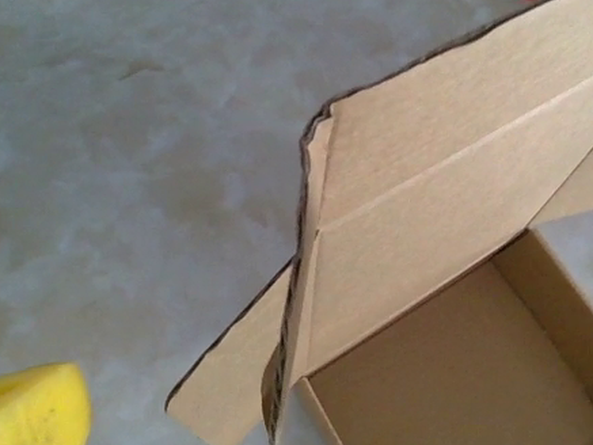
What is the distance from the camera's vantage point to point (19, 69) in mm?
346

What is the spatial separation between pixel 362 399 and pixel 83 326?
0.515ft

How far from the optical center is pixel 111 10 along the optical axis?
1.204 feet

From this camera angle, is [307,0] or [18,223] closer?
[18,223]

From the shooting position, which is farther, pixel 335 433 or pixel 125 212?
pixel 125 212

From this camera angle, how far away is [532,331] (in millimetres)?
317

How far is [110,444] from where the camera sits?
0.924 ft

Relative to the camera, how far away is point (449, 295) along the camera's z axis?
32.0 centimetres

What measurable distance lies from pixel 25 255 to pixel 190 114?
126mm

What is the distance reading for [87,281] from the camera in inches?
12.09

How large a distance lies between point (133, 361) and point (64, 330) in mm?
41

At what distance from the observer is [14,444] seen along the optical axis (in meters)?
0.080

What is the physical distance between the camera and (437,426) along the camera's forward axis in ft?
0.969

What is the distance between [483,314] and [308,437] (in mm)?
125

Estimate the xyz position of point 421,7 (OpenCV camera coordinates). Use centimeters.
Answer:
(9.5, -16.3, 39.2)

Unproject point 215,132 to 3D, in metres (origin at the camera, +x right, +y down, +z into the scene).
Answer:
(-0.051, -0.058, 0.344)

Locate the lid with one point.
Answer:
[514, 129]

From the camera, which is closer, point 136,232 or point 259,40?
point 136,232
